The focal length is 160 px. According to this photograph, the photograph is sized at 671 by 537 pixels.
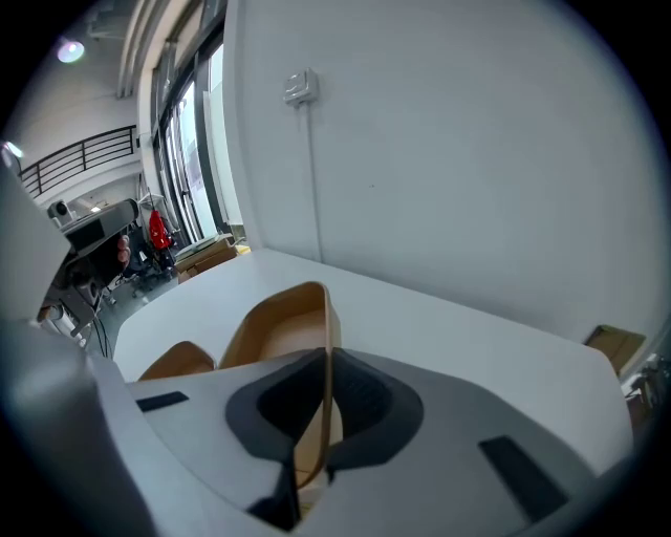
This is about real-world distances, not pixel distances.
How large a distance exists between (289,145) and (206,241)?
22.38 inches

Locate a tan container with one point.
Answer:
(280,314)

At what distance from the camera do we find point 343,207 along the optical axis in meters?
0.423

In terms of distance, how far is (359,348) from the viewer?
0.765ft

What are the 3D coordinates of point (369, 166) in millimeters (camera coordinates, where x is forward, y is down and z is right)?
(340, -246, 89)

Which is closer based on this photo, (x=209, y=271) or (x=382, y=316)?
(x=382, y=316)

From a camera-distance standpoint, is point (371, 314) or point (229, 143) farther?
point (229, 143)

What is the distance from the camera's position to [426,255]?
372 millimetres

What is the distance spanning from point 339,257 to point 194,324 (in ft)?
1.424

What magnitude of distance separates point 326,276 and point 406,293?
20.7 centimetres

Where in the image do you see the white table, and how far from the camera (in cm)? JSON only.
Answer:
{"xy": [461, 321], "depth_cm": 24.8}

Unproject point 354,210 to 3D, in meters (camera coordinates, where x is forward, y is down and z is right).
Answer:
(0.413, -0.156, 0.060)

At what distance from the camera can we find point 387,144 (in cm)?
29.7

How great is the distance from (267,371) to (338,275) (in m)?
0.358

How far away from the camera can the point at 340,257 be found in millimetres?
506

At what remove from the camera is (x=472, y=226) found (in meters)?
0.289

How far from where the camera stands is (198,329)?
10.55 inches

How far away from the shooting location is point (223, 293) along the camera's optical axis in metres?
0.383
